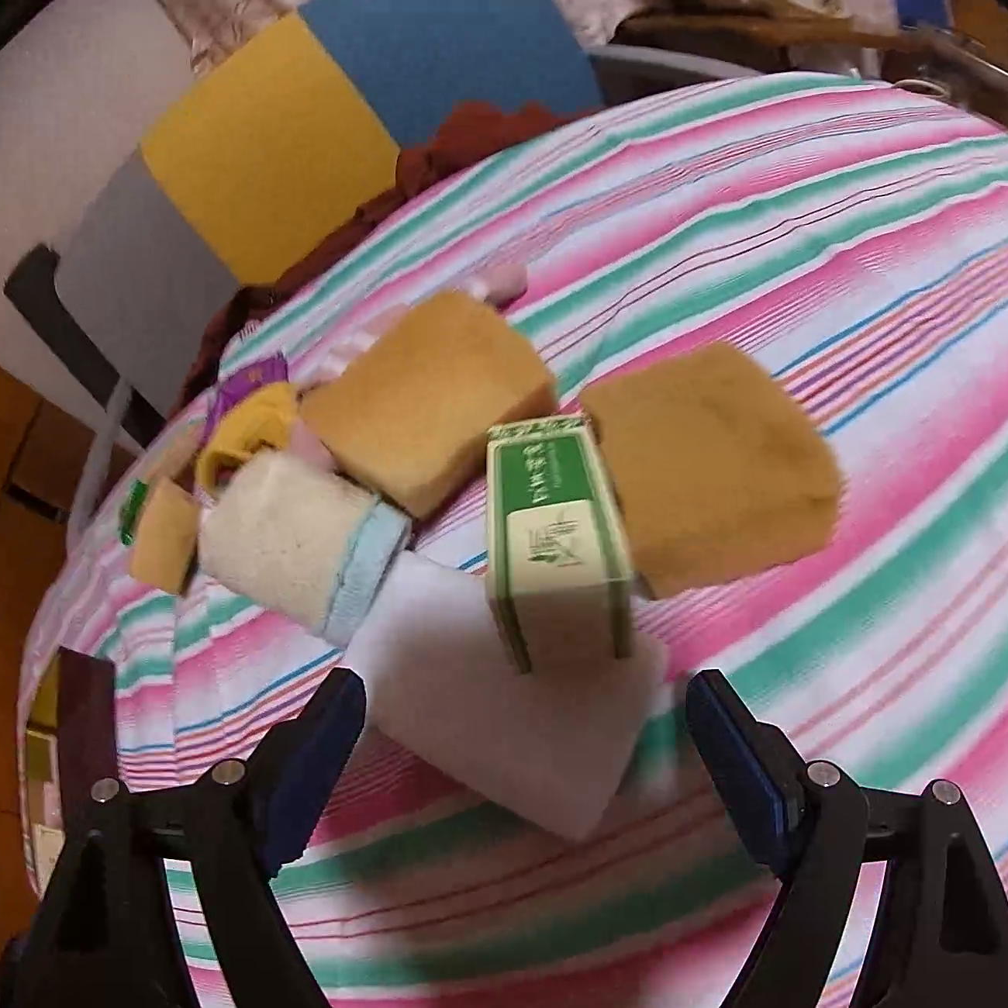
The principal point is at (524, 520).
Assuming the axes x forward, y right, z up, what is the location of the rolled cream sock in mm relative to the camera? Answer: (143, -75, 0)
